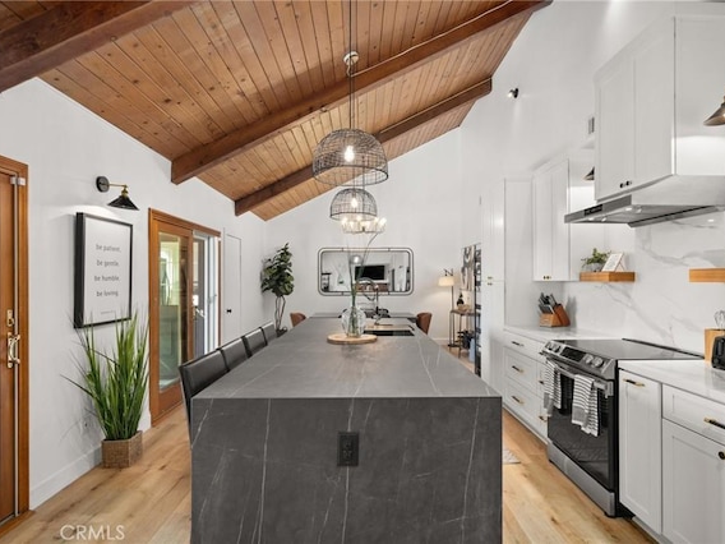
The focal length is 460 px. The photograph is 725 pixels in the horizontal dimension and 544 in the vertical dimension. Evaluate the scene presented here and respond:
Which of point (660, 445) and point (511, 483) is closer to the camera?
point (660, 445)

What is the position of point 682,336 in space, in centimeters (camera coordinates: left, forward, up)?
(-198, 281, -40)

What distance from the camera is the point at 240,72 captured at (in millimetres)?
3410

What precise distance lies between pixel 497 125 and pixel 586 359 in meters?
4.48

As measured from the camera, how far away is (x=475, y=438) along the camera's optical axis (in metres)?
1.64

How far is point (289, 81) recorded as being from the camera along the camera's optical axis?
12.6 ft

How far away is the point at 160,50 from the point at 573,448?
3.55 m

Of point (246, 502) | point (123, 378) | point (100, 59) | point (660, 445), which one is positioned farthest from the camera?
point (123, 378)

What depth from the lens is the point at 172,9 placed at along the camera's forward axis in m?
2.35

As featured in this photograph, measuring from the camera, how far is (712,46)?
2.31 m

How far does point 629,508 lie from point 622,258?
1.81 metres

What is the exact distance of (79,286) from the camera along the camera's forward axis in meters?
3.02

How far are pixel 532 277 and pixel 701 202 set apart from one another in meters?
2.23

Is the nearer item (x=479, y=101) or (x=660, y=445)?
(x=660, y=445)

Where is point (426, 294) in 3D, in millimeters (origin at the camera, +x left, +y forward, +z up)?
(-1240, 8841, -428)

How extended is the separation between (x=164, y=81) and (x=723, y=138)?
333cm

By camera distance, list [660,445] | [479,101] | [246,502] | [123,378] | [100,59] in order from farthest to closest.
[479,101] → [123,378] → [100,59] → [660,445] → [246,502]

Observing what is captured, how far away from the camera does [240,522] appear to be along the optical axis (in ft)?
5.39

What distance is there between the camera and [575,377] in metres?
2.79

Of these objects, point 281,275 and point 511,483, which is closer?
point 511,483

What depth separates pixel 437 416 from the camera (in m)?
1.65

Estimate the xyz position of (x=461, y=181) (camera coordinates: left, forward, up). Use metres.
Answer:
(-1.89, 8.76, 1.71)

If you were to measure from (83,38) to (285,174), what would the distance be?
13.5ft
